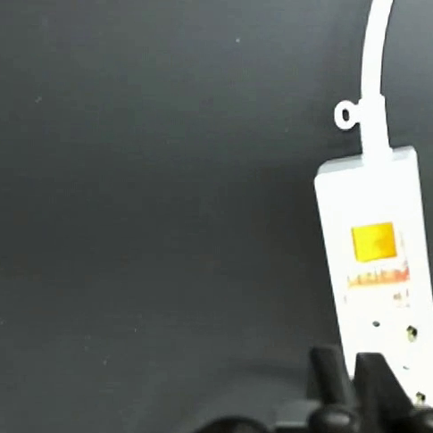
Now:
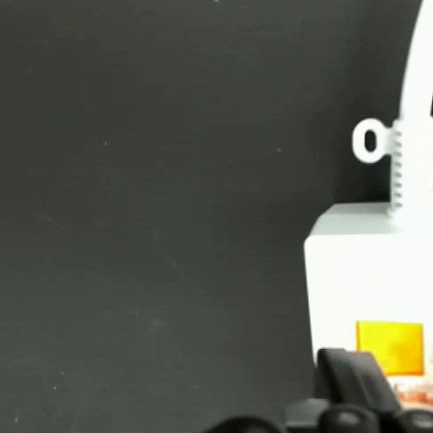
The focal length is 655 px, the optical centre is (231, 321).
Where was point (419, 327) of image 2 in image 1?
[390, 224]
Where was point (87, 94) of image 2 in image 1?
[153, 110]
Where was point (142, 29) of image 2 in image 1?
[189, 64]
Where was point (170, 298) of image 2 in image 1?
[218, 245]
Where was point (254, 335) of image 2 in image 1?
[280, 262]
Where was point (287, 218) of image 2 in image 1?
[295, 175]
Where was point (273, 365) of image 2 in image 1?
[296, 282]
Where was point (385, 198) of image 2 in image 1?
[359, 152]
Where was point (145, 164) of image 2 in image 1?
[196, 152]
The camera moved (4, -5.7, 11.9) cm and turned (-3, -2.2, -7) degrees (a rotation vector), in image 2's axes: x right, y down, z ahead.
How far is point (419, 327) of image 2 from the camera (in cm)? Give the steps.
In image 1: (390, 224)
Lens distortion: small
Corrected for the turn = (390, 224) rotated by (3, 2.2, 7) degrees = (431, 210)
Parallax in y = 210 - 327 = -117 px
Pixels from centre = 210 - 321 = -111 px
Depth = (focal length · move down - pixels from centre · move ahead) / parallax = (655 · (-5.7) - (-111) · 11.9) / (-117) = (-3733.5 - (-1320.9)) / (-117) = -2412.6 / (-117) = 20.6 cm
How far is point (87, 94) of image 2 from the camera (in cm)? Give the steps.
In image 1: (153, 110)
Lens distortion: small
Corrected for the turn = (153, 110) rotated by (3, 2.2, 7) degrees = (206, 66)
Parallax in x = 206 - 87 = 119 px
Pixels from centre = 206 - 231 = -25 px
Depth = (focal length · move right - pixels from centre · move ahead) / parallax = (655 · 4 - (-25) · 11.9) / 119 = (2620 - (-297.5)) / 119 = 2917.5 / 119 = 24.5 cm
